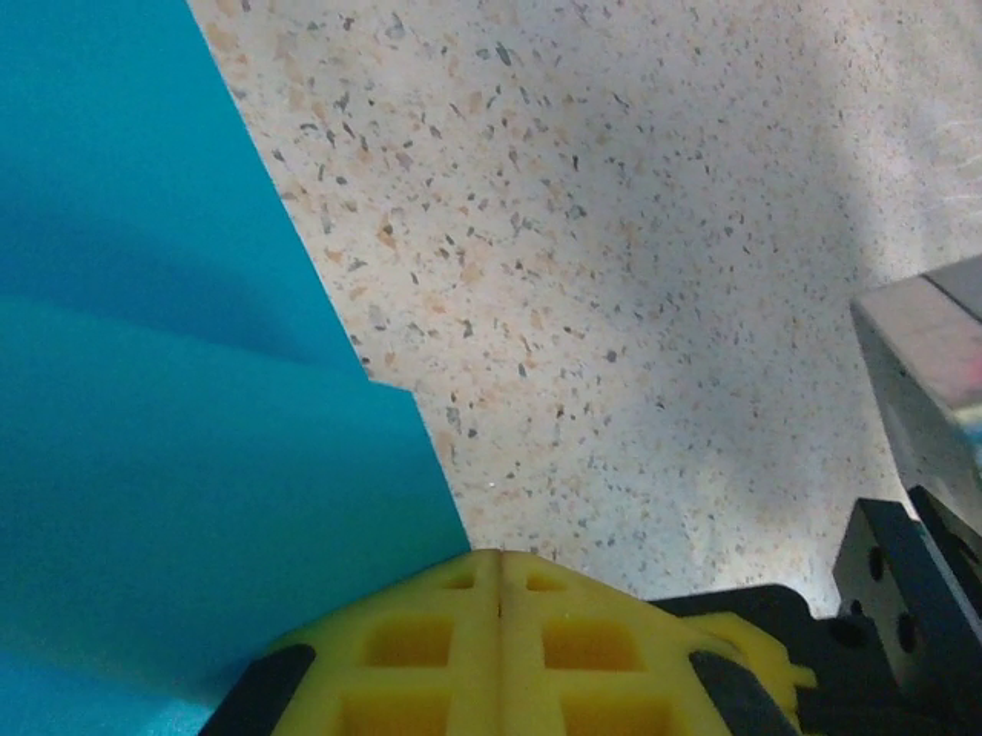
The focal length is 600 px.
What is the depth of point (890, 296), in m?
0.081
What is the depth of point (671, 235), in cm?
16.9
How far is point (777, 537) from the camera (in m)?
0.209
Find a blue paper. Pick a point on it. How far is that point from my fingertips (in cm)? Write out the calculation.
Where the fingertips would meet: pixel (499, 586), depth: about 9.3 cm
Blue paper: pixel (203, 497), depth: about 6.7 cm
Forward = object depth - fingertip depth = 6.7 - 9.3 = -2.6 cm
Right of the fingertips: about -3.4 cm
Down from the fingertips: about -1.9 cm
Straight-line distance = sqrt(forward^2 + right^2 + down^2) = sqrt((-2.6)^2 + (-3.4)^2 + (-1.9)^2) = 4.7 cm
